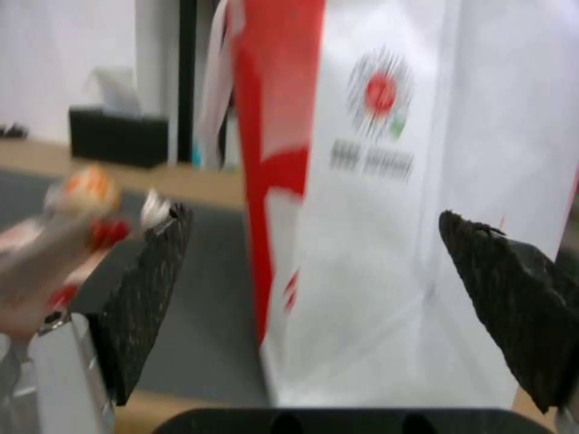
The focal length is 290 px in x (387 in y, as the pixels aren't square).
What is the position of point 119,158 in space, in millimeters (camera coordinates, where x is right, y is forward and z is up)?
(-436, 739, 114)

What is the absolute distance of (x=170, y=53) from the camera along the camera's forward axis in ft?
3.256

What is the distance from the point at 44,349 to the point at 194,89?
3.392 feet

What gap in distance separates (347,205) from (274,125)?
2.89 inches

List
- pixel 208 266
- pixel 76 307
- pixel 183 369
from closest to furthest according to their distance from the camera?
1. pixel 76 307
2. pixel 183 369
3. pixel 208 266

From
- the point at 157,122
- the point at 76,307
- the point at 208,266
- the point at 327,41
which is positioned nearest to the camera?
the point at 76,307

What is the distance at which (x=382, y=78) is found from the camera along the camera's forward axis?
210 millimetres

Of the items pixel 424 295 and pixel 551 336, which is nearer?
pixel 551 336

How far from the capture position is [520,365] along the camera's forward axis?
8.4 cm

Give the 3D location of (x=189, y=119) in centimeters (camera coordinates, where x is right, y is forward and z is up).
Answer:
(-34.2, 98.4, 24.8)

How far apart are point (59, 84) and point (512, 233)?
1.069 metres

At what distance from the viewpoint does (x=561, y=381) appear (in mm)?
73

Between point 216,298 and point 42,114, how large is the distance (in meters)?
0.852

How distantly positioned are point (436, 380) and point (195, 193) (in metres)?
0.554

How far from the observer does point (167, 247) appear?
10.1cm

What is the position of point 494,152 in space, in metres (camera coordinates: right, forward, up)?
(0.149, 0.214, 0.036)

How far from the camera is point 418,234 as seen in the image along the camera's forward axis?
225 millimetres

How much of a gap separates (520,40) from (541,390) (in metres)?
0.200

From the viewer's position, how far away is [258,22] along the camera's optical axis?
0.238 meters

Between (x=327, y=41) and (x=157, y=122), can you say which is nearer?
(x=327, y=41)

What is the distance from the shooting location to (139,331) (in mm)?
84

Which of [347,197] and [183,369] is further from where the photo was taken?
[183,369]

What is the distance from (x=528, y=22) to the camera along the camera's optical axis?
20.0cm
